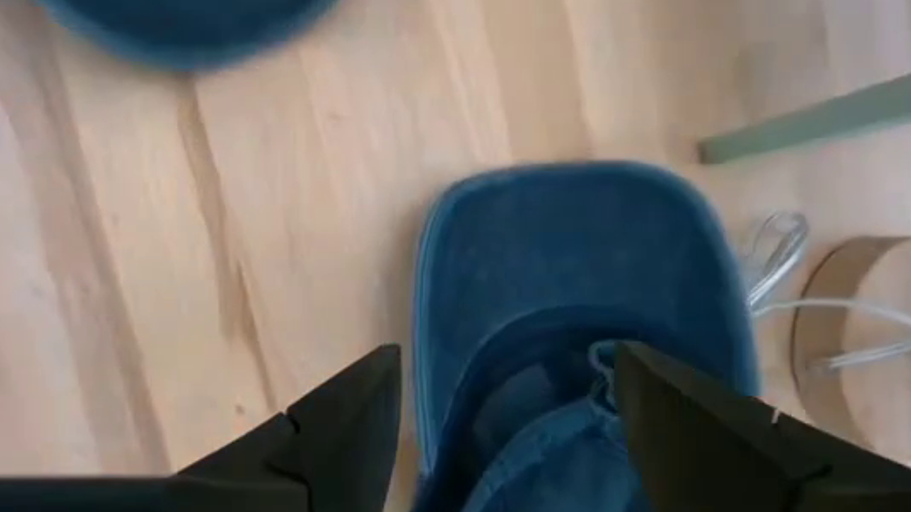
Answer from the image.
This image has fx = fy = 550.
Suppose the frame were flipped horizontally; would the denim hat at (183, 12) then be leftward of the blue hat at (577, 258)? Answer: No
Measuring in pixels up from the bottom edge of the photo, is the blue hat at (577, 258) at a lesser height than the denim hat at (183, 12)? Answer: Yes
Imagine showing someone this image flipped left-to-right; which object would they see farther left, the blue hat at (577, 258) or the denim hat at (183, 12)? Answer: The blue hat
